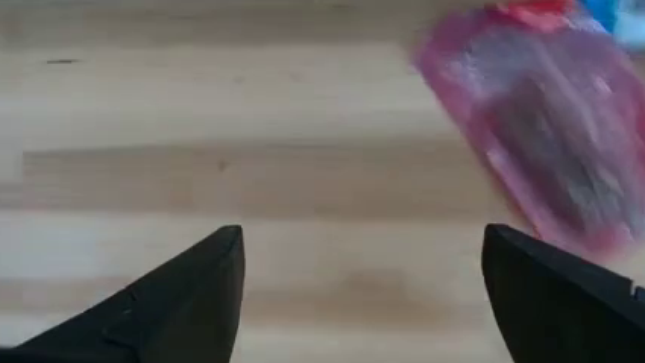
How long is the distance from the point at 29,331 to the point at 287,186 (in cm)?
12.9

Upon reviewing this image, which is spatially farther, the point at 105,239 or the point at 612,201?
the point at 105,239

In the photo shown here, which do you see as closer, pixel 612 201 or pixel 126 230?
pixel 612 201

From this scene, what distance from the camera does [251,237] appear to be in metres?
0.20

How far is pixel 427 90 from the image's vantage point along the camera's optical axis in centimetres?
19.9

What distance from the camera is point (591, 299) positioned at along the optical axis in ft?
0.23

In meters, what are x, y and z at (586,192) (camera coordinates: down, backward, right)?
(0.004, -0.190, 0.103)

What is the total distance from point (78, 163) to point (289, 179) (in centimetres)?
9.3

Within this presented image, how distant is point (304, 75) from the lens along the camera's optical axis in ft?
0.67

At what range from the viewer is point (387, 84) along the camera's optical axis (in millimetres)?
200

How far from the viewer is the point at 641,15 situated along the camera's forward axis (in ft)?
0.59

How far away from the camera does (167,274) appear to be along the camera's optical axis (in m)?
0.08

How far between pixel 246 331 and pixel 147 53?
0.410 feet

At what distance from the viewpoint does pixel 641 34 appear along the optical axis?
0.18 metres

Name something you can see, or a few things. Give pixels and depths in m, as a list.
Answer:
- pink packet (563,123): 0.187 m

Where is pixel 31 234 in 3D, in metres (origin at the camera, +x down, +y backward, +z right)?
(0.023, -0.214, -0.127)

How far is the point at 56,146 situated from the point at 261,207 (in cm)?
9.5
